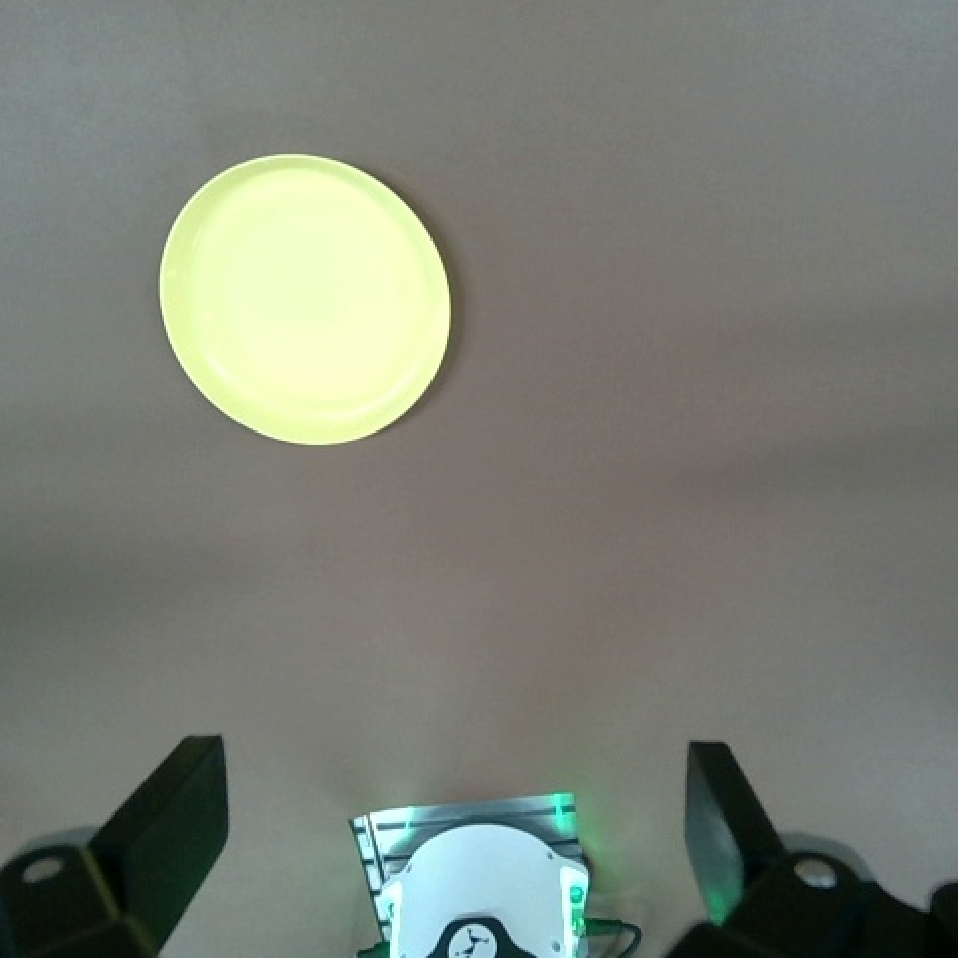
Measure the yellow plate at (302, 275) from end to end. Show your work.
Physical size: about 18.4 cm
Edge pixels: (197, 192), (410, 405)
Size in pixels = sqrt((410 - 197)^2 + (405 - 192)^2) = 301 px
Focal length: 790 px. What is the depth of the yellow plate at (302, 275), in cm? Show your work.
Depth = focal length * physical size / size in pixels = 790 * 18.4 / 301 = 48.3 cm
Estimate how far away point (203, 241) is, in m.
0.490
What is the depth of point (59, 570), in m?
0.585
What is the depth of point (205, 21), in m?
0.452
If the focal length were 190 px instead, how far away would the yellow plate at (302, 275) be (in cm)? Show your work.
Depth = focal length * physical size / size in pixels = 190 * 18.4 / 301 = 11.6 cm
